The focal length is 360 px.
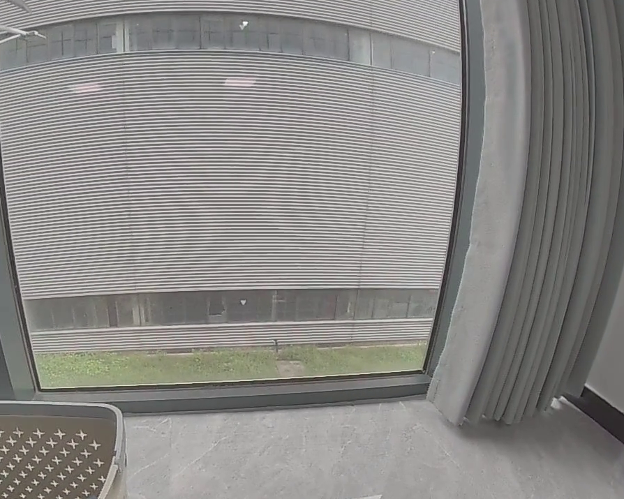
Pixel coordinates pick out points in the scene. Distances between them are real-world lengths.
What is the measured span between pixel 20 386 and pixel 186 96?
0.97 m

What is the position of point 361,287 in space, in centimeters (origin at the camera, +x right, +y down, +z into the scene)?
(16.6, 12.2, 123.4)

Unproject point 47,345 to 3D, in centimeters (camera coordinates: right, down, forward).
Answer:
(-80.9, 26.6, 89.6)

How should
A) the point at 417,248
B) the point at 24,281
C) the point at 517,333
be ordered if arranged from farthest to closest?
the point at 417,248, the point at 517,333, the point at 24,281

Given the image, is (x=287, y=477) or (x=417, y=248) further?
(x=417, y=248)

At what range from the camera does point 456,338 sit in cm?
111.5

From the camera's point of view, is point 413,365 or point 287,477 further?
point 413,365

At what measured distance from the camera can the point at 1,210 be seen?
0.79 meters

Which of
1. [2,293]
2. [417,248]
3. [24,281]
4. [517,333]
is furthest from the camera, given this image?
[417,248]

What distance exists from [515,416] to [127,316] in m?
1.30

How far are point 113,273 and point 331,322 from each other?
713 mm

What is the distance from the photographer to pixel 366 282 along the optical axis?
123.8 centimetres

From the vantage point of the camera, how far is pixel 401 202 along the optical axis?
1233 mm

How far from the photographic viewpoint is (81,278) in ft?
3.00

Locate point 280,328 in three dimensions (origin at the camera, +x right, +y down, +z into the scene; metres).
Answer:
(-0.095, 0.250, 1.160)

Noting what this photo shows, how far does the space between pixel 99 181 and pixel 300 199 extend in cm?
57.5

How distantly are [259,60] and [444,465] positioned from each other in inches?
48.17

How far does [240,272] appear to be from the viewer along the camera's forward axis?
1.08m

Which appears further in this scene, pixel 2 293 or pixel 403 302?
pixel 403 302

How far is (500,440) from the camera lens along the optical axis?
105.3 centimetres

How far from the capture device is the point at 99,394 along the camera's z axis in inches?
36.99

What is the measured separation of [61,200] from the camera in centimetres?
87.0

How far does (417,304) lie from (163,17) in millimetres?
1192
